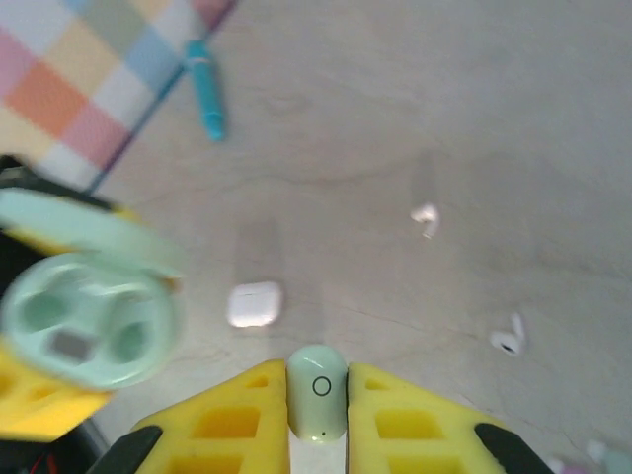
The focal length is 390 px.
**Looking at this photo, what's the depth of the white case at (255,303)? Use cm.**
38.5 centimetres.

**Checking: how far is the mint green earbud at (317,392) from my camera right now? Use cm.**
8.1 centimetres.

**Which one is more distant from the lens: the spot at (314,25) or the spot at (521,19)?**
The spot at (314,25).

**Need depth of the open case at (85,321) from the camera. Use cm.**
12.7 centimetres.

**The spot at (252,373) or the spot at (217,281), farther from camera?**
The spot at (217,281).

**How far off is the spot at (259,221) from whoever took this picture? Use cm.**
46.1 centimetres.

**Depth estimate for the spot at (132,362), please. Use cm.**
12.2 centimetres.

